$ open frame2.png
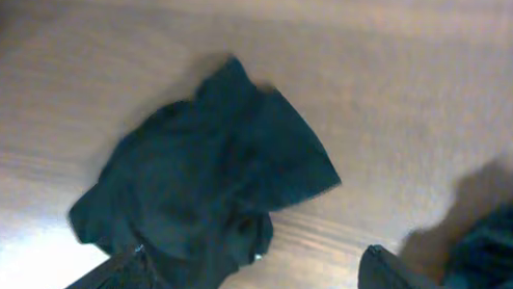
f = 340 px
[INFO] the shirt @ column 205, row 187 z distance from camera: 37.6 centimeters
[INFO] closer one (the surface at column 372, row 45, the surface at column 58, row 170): The surface at column 372, row 45
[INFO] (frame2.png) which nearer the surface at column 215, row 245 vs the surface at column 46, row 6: The surface at column 215, row 245
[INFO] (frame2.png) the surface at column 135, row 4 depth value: 48.0 centimeters
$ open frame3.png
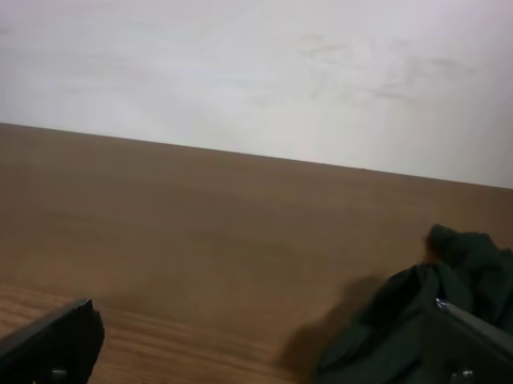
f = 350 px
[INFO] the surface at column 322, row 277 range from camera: 36.2 centimeters
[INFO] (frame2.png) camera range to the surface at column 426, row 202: 38.0 centimeters
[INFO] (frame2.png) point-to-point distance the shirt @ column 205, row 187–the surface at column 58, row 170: 24.3 centimeters
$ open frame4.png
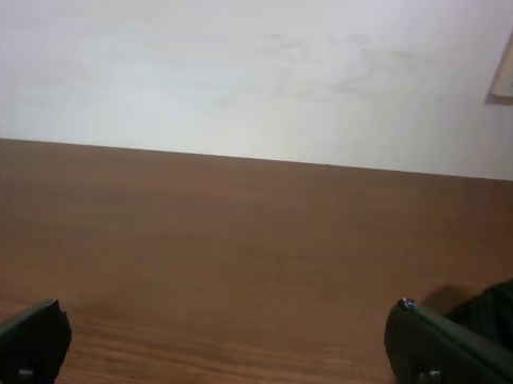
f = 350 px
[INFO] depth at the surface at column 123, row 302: 31.1 centimeters
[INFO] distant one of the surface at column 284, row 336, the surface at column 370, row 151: The surface at column 370, row 151
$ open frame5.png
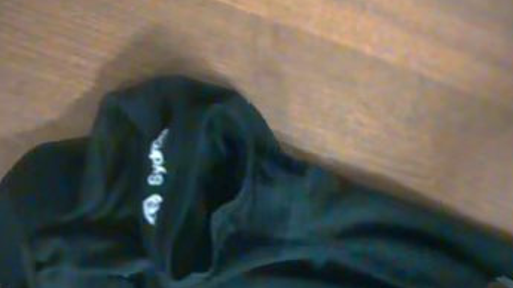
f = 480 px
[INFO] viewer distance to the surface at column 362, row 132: 42.3 centimeters
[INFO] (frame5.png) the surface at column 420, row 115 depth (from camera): 43.8 centimeters
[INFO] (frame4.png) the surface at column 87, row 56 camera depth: 55.4 centimeters
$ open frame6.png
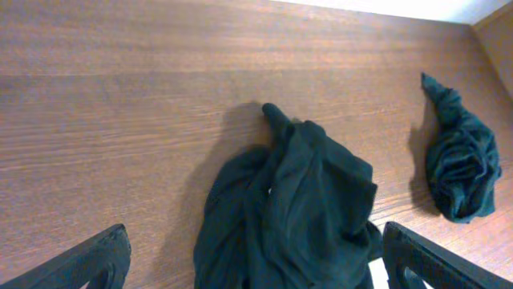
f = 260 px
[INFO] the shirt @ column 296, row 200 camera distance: 27.1 centimeters
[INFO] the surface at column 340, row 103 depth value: 45.1 centimeters
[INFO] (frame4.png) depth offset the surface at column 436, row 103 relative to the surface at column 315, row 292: 22.7 centimeters
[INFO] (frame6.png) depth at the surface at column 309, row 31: 48.2 centimeters
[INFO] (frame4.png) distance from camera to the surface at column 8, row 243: 36.6 centimeters
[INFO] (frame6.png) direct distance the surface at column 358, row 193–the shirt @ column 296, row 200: 7.5 centimeters
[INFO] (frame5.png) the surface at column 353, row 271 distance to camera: 41.1 centimeters
